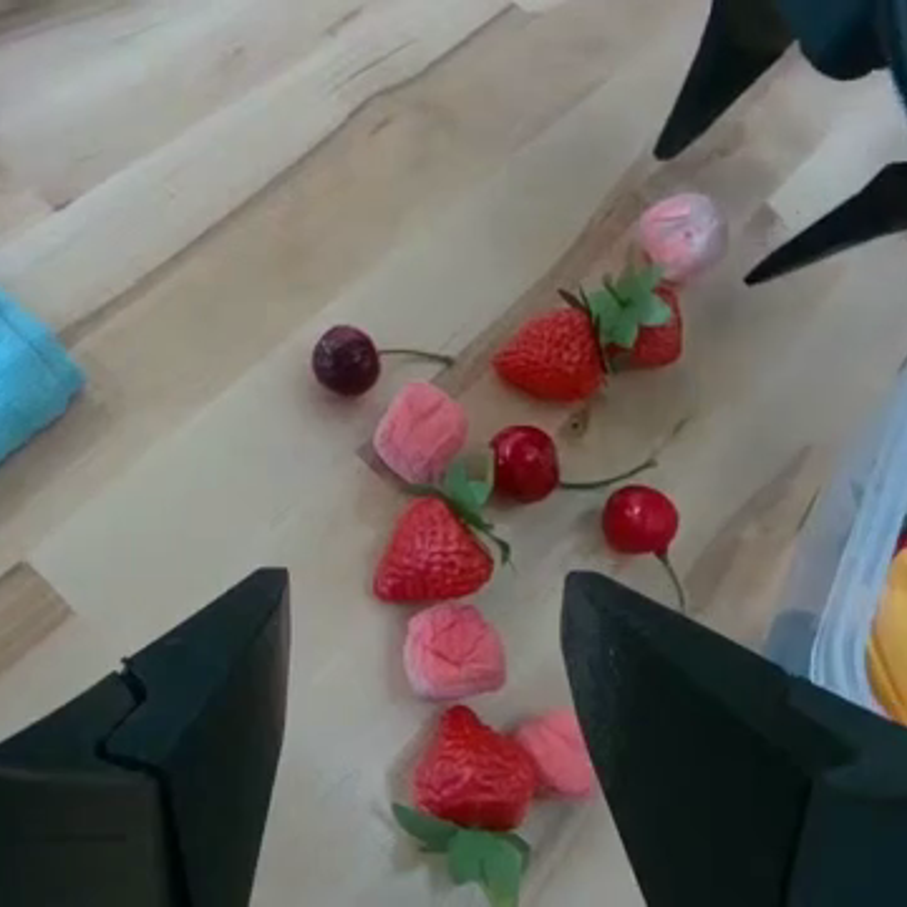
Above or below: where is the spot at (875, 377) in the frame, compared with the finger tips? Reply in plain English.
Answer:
In the frame, the spot at (875, 377) is above the finger tips.
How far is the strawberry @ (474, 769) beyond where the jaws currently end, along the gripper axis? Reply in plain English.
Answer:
Projected onto the approach axis, the distance from the fingertips to the strawberry @ (474, 769) comes to 8 centimeters.
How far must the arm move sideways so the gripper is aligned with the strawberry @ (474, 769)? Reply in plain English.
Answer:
The lateral move that lines the hand up with the strawberry @ (474, 769) is 2 centimeters right.
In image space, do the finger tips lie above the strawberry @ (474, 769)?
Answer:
Yes.
